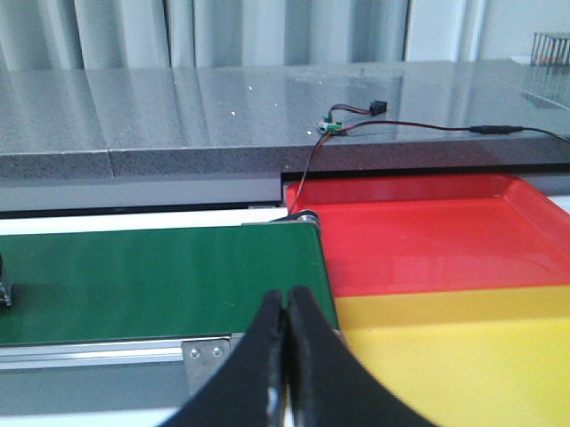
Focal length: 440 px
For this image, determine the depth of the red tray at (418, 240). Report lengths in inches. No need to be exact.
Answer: 21 in
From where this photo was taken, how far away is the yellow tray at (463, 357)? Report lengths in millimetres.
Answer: 365 mm
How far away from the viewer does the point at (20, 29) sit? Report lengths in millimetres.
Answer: 1030 mm
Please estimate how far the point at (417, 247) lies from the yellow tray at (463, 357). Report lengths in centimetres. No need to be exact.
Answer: 17 cm
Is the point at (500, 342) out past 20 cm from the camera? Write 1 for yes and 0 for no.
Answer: 1
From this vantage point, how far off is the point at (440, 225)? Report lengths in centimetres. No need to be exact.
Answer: 56 cm
